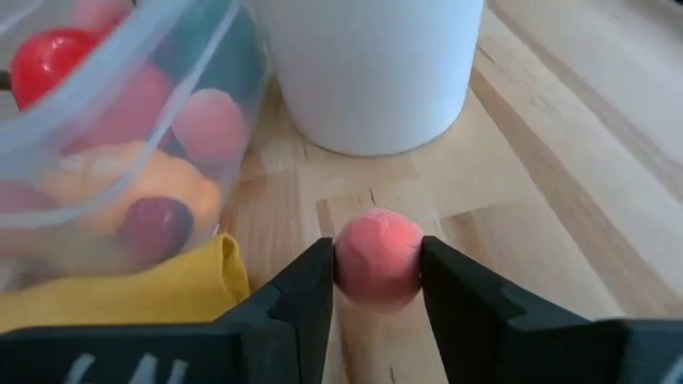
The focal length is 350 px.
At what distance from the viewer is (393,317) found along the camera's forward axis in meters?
0.116

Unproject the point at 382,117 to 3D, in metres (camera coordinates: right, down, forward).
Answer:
(0.014, -0.031, 0.142)

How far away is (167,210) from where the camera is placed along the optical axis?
0.111 meters

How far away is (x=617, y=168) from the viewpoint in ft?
0.465

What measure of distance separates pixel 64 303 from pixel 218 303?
0.056 metres

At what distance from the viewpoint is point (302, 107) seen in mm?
152

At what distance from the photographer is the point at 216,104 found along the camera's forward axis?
0.449ft

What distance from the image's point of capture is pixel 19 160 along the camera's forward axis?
62 mm

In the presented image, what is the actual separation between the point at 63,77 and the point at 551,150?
8.06 inches

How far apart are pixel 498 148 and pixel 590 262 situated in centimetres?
5.9

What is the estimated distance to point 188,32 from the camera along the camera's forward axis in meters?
0.099

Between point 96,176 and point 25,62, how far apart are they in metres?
0.107

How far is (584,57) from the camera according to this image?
7.34 inches

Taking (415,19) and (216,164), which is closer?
(415,19)

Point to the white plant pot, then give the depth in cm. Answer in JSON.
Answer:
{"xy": [368, 64], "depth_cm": 12.2}

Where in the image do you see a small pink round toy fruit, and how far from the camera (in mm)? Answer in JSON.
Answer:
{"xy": [377, 256], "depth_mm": 98}

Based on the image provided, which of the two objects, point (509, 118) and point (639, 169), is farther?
point (509, 118)

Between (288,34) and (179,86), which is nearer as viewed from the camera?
(179,86)

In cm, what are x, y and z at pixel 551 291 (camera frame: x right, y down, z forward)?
(6.8, 3.3, 11.6)
